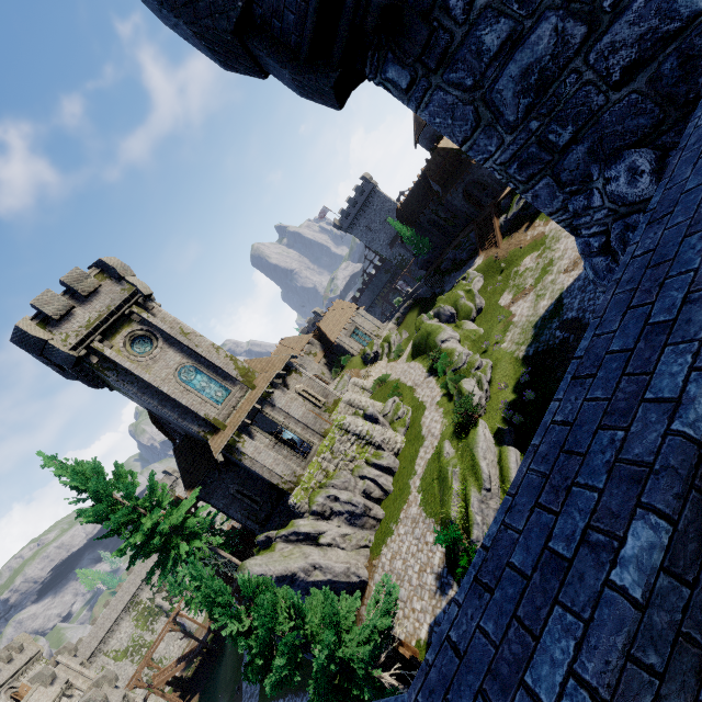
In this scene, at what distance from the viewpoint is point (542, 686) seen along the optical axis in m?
1.55

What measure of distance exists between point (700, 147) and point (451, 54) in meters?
2.88

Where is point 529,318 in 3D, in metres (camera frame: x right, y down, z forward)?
(13.03, -2.37, 25.66)

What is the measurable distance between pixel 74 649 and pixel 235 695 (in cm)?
3004

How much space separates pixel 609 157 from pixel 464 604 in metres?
5.11

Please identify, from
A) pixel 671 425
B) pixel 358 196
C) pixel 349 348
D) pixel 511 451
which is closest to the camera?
pixel 671 425

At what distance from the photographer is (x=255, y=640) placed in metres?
11.4

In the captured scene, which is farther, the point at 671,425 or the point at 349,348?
the point at 349,348

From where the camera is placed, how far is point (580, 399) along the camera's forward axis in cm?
237

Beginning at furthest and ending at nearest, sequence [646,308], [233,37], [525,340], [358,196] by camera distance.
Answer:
[358,196] > [525,340] > [233,37] > [646,308]

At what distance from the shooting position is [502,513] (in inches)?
92.8

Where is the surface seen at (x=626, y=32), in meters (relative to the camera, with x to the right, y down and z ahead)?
(2.73, -3.15, 3.47)

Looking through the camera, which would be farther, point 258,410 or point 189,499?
point 258,410

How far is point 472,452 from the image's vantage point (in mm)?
17484

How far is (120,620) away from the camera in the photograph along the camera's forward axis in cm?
6456

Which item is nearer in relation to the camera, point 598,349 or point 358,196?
point 598,349

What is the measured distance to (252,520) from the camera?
25.3 meters

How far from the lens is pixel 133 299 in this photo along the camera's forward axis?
80.0 feet

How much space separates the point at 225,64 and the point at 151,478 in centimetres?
2127

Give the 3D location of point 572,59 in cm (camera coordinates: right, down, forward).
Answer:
(239, -315, 380)

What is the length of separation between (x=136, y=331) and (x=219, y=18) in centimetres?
2394

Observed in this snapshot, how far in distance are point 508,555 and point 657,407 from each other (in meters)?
1.18

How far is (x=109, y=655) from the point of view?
2463 inches
